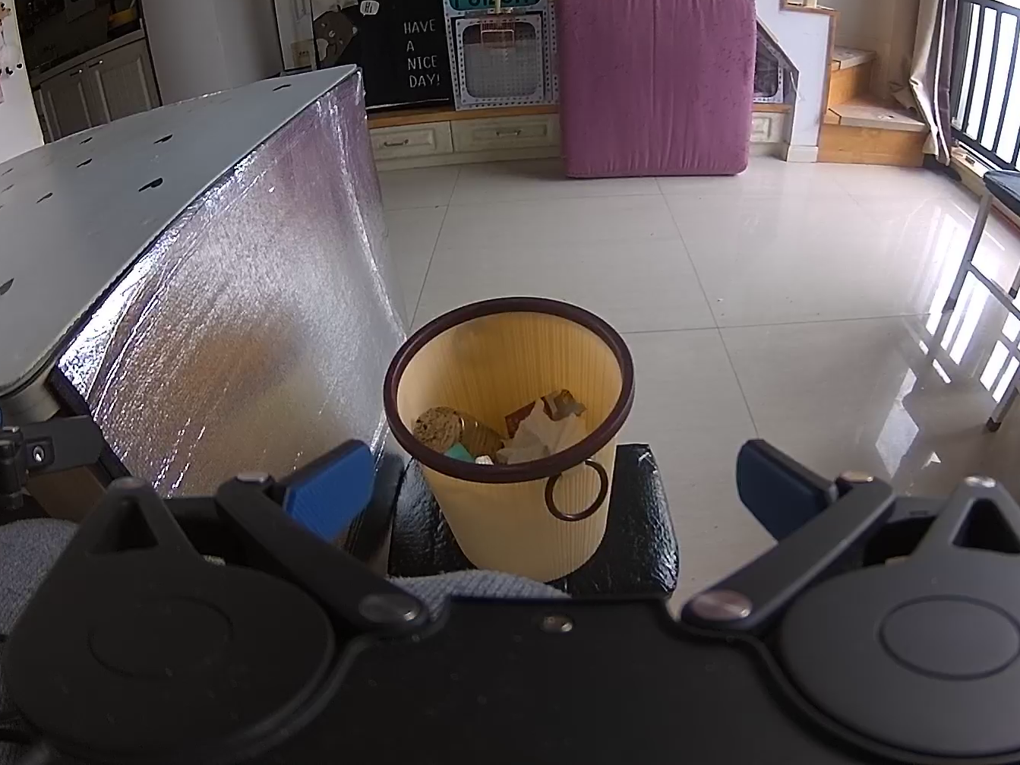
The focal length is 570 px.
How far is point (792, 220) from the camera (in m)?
1.88
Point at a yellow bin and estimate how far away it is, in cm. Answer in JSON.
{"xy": [532, 520], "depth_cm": 53.5}
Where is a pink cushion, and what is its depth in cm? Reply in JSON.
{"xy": [655, 56], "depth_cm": 189.2}
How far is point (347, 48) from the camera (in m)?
2.12
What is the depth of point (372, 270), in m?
0.74
